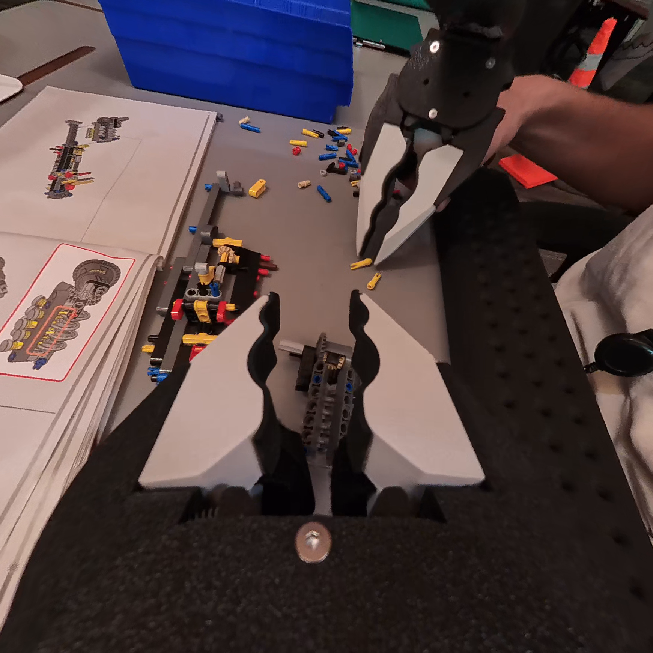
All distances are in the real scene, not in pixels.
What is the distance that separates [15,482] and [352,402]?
173 millimetres

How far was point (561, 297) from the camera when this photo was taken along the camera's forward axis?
336mm

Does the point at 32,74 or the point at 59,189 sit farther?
the point at 32,74

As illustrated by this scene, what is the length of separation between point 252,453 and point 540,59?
1.311 meters

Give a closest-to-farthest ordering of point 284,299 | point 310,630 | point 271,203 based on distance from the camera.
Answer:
point 310,630
point 284,299
point 271,203

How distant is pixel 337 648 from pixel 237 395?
0.055 metres

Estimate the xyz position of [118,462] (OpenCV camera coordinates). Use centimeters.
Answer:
(-4.6, 3.0, 6.4)

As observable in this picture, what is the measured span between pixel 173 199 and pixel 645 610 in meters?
0.408

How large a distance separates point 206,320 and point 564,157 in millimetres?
383

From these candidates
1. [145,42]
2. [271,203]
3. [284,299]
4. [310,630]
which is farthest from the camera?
[145,42]

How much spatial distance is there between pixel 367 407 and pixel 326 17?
635mm

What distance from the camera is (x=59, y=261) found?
0.678ft

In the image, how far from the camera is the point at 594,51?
4.809ft

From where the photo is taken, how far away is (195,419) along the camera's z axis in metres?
0.074

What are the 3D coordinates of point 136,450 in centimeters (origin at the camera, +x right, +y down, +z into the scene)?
(-4.3, 2.8, 6.6)

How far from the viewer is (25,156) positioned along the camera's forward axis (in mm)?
277

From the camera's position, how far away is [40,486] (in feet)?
0.466

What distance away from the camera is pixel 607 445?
0.192 metres

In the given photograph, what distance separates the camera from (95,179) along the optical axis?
275mm

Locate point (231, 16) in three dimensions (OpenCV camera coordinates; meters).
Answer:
(-0.105, -0.335, 0.331)

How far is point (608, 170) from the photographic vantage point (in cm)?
33.1

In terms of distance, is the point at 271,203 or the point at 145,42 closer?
the point at 271,203

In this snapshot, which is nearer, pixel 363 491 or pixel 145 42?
pixel 363 491
